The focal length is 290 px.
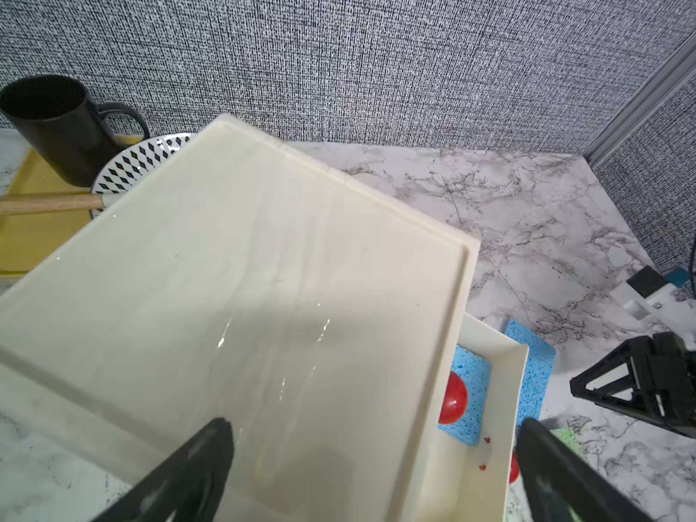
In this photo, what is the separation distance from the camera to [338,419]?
0.421 feet

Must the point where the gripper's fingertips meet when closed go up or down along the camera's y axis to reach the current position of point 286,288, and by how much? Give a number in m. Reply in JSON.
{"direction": "up", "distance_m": 0.038}

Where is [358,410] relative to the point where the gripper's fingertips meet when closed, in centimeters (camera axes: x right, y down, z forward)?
(-0.2, 1.2, 3.7)

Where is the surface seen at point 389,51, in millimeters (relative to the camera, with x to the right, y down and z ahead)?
(66, -301, 450)

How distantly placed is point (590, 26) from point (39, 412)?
721 mm

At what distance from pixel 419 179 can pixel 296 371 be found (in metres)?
0.455

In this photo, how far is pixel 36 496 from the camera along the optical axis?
27.0cm

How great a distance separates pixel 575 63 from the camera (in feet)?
1.601

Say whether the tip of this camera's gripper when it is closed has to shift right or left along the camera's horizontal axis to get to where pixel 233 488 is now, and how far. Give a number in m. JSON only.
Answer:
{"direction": "left", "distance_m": 0.050}

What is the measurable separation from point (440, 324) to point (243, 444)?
0.108 metres

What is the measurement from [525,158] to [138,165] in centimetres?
68.8

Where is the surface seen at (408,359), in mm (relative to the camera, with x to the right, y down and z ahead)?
(32, 47, 147)

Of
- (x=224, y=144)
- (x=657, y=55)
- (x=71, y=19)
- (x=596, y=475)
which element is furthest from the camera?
(x=657, y=55)

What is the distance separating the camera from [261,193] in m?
0.181

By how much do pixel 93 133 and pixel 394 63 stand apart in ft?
1.375

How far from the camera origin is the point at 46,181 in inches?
16.30

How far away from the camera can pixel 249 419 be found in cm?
12.4

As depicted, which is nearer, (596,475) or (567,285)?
(596,475)

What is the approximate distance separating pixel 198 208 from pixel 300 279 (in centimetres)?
6.9

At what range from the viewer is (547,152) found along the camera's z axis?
0.615m

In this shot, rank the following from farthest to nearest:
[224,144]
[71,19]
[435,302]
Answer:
[71,19], [224,144], [435,302]

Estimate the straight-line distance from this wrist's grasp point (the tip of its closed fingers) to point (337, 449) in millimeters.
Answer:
38

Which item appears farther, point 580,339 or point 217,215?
point 580,339

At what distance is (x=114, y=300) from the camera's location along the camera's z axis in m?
0.139

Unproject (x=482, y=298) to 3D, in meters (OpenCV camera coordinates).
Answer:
(0.204, 0.053, 0.423)

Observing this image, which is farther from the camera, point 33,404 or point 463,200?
point 463,200

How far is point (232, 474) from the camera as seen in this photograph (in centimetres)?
11.4
